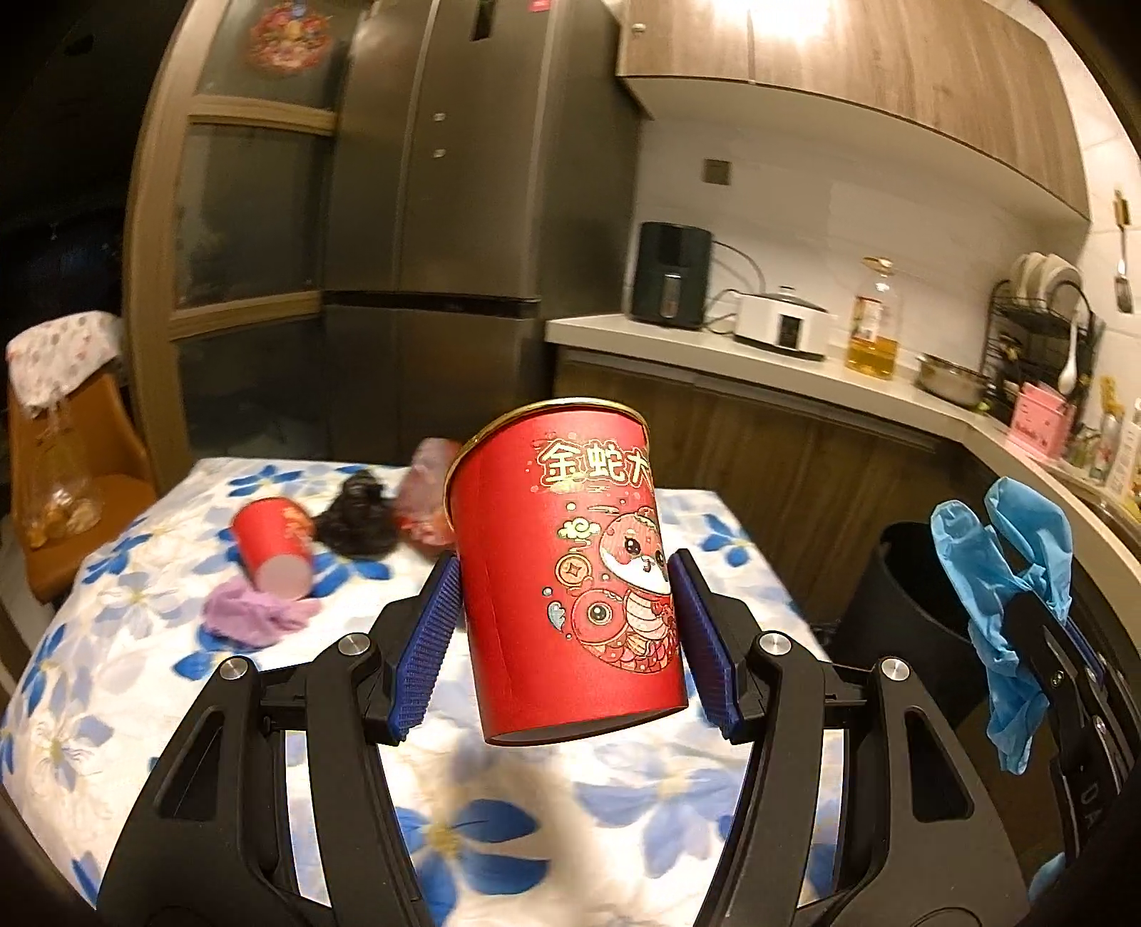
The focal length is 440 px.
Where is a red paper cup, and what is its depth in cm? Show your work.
Position in the image: (548, 497)
Edge pixels: (462, 584), (663, 554)
Size in the image = √((663 - 462)² + (584 - 554)²) = 203 px
Physical size ≈ 5.2 cm
Depth = focal length × physical size / size in the image = 440 × 5.2 / 203 = 11.3 cm
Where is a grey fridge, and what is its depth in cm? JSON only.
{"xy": [481, 197], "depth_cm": 79.4}
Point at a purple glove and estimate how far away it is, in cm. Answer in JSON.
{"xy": [239, 612], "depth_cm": 23.4}
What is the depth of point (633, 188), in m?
1.24
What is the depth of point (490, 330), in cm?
89.3
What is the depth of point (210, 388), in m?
0.89
